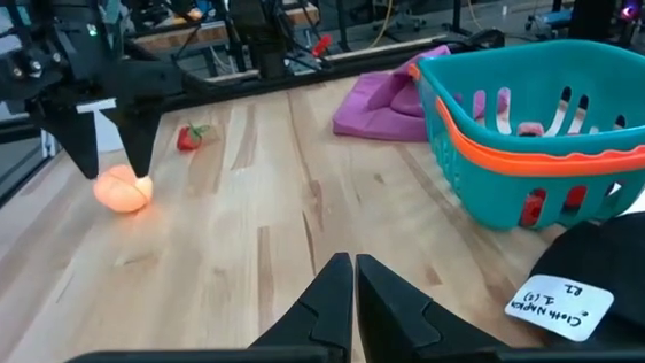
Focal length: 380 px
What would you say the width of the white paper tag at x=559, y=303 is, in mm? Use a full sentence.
Edge to edge, the white paper tag at x=559, y=303 spans 47 mm.

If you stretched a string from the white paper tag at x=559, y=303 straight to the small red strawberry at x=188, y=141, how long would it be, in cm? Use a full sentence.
The straight-line distance between the white paper tag at x=559, y=303 and the small red strawberry at x=188, y=141 is 46.8 cm.

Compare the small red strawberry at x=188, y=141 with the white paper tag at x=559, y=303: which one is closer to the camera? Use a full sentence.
Measured from the camera, the closer of the small red strawberry at x=188, y=141 and the white paper tag at x=559, y=303 is the white paper tag.

